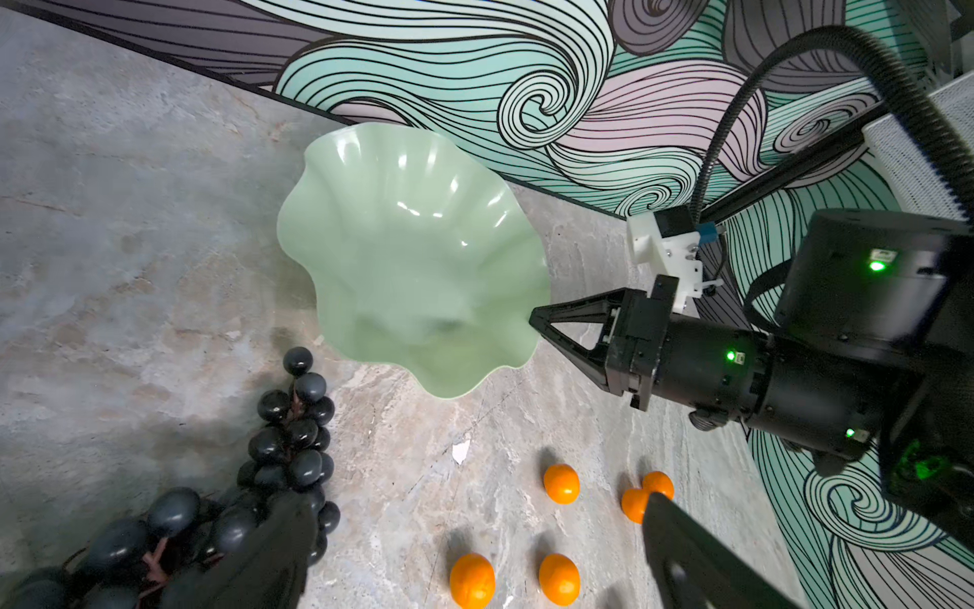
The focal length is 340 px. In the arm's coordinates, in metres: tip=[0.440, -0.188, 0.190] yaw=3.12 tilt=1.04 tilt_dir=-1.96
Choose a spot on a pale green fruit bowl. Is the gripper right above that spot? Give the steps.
Pale green fruit bowl: pixel (407, 231)
Where the gripper would land: (342, 507)
Gap right in the picture ≈ 0.027 m
Gap up in the picture ≈ 0.226 m
Picture right, in the arm's axes = (cos(yaw), sin(yaw)) = (cos(3.12), sin(3.12)) = (-1.000, 0.022)
Picture up, in the arm's axes = (-sin(yaw), cos(yaw)) = (-0.022, -1.000)
Move = gap right × picture right + gap up × picture up = 0.027 × (-1.000, 0.022) + 0.226 × (-0.022, -1.000) = (-0.032, -0.225) m
Goal = tip + move = (0.440, -0.188) + (-0.032, -0.225) = (0.408, -0.413) m
Distance to move = √((-0.032)² + (-0.225)²) = 0.227 m
Lined up (within 0.02 m)? 0.227 ≥ 0.02, so no
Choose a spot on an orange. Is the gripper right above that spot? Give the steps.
Orange: pixel (559, 578)
Where the gripper would land: (342, 507)
Gap right in the picture ≈ 0.177 m
Gap up in the picture ≈ -0.050 m
Picture right, in the arm's axes = (cos(yaw), sin(yaw)) = (cos(3.12), sin(3.12)) = (-1.000, 0.022)
Picture up, in the arm's axes = (-sin(yaw), cos(yaw)) = (-0.022, -1.000)
Move = gap right × picture right + gap up × picture up = 0.177 × (-1.000, 0.022) + (-0.050) × (-0.022, -1.000) = (-0.176, 0.054) m
Goal = tip + move = (0.440, -0.188) + (-0.176, 0.054) = (0.264, -0.134) m
Distance to move = √((-0.176)² + 0.054²) = 0.184 m
Lined up (within 0.02 m)? 0.184 ≥ 0.02, so no
